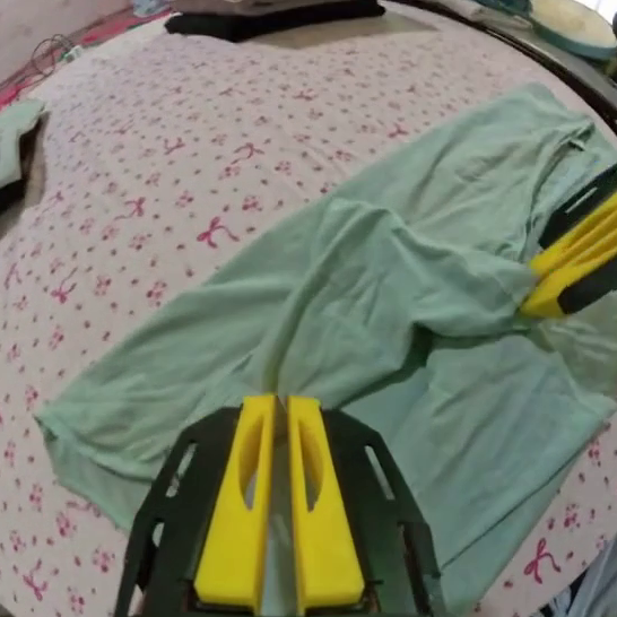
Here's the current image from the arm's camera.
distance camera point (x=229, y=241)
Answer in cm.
about 25.7 cm
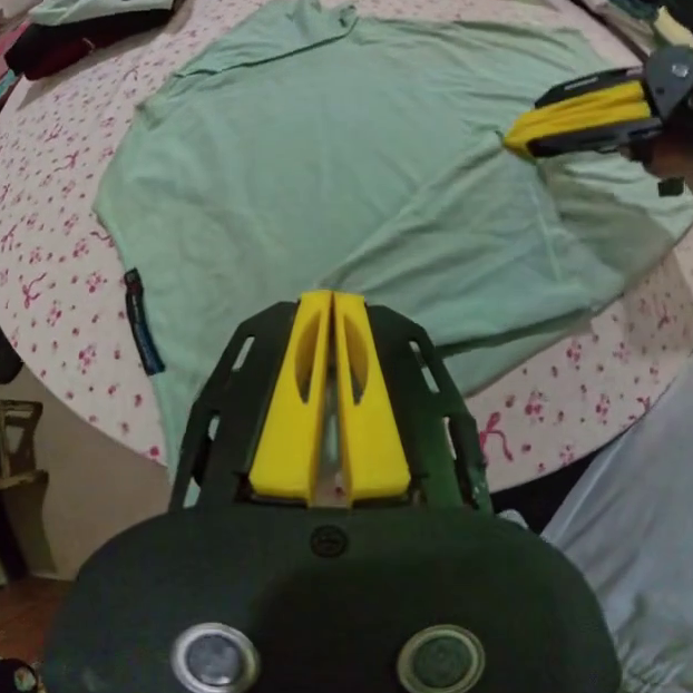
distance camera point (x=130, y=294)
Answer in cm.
about 19.4 cm
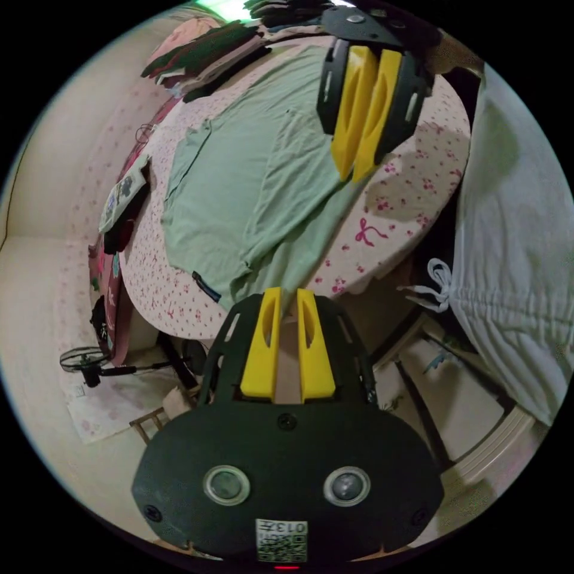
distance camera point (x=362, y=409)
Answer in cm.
about 4.7 cm
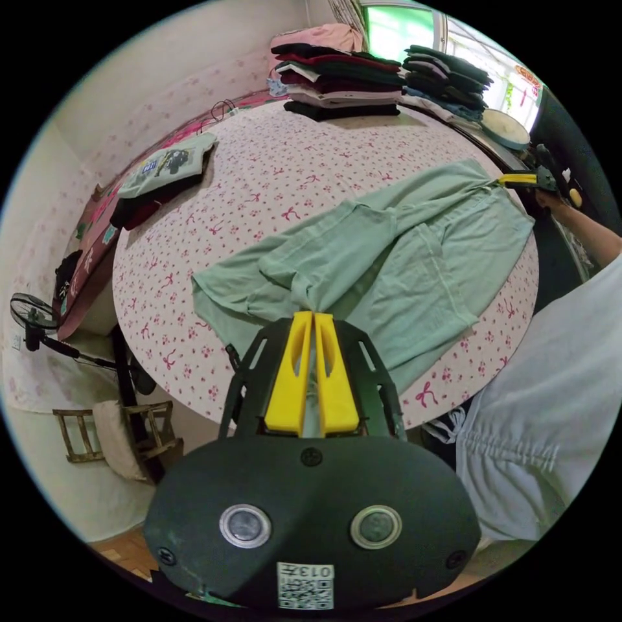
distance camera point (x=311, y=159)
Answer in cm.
about 33.7 cm
